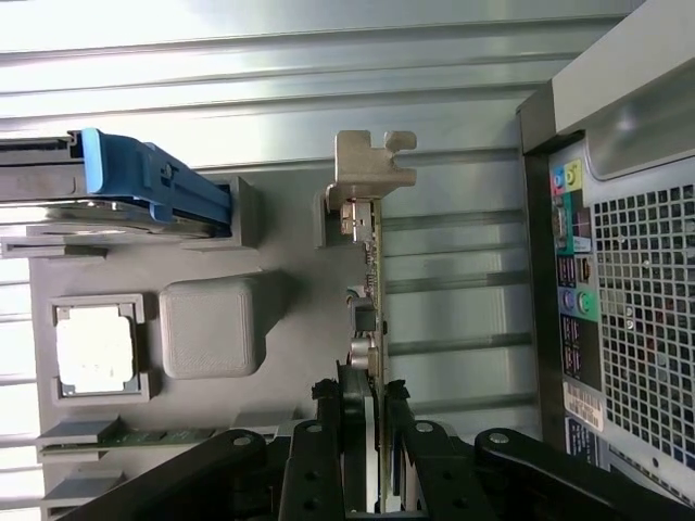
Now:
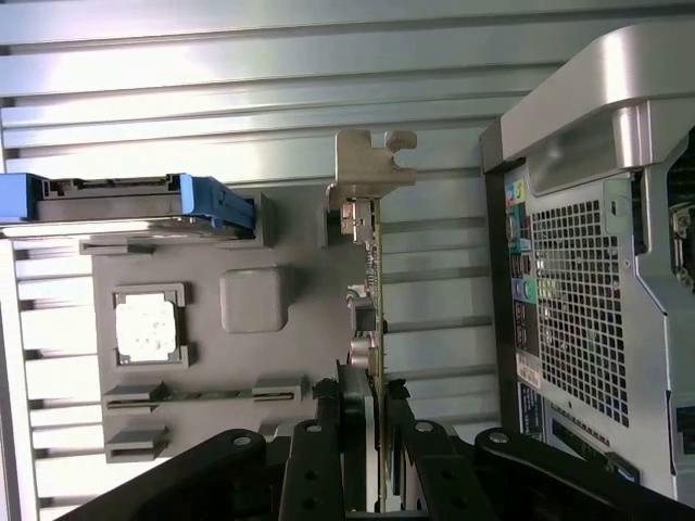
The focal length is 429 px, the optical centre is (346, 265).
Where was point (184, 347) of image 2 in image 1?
[143, 375]
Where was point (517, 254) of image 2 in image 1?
[567, 256]
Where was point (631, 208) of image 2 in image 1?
out of view
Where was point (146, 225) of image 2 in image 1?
[45, 212]
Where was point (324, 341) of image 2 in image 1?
[321, 365]
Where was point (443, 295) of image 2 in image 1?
[470, 308]
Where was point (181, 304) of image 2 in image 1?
[141, 320]
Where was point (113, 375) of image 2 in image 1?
[55, 409]
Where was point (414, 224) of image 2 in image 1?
[434, 218]
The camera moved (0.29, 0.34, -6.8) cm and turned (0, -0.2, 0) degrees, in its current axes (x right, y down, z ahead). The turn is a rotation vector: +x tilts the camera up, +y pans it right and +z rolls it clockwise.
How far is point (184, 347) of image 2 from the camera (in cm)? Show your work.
In image 1: (143, 375)
Lens distortion: small
Corrected for the turn = (143, 375) rotated by (0, 0.2, 0) degrees = (145, 375)
Disparity in x = 145 - 184 = -39 px
Pixels from centre = 145 - 346 = -201 px
Depth = (focal length * move right - pixels from centre * move ahead) / disparity = (429 * 0.29 - (-201) * (-6.8)) / (-39) = (124.41 - 1366.8) / (-39) = -1242.39 / (-39) = 31.9 cm
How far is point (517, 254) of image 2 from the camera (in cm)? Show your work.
In image 1: (567, 256)
Lens distortion: small
Corrected for the turn = (567, 256) rotated by (0, 0.2, 0) degrees = (569, 256)
Disparity in x = 569 - 517 = 52 px
Pixels from centre = 569 - 346 = 223 px
Depth = (focal length * move right - pixels from centre * move ahead) / disparity = (429 * 0.29 - 223 * (-6.8)) / 52 = (124.41 - (-1516.4)) / 52 = 1640.81 / 52 = 31.6 cm
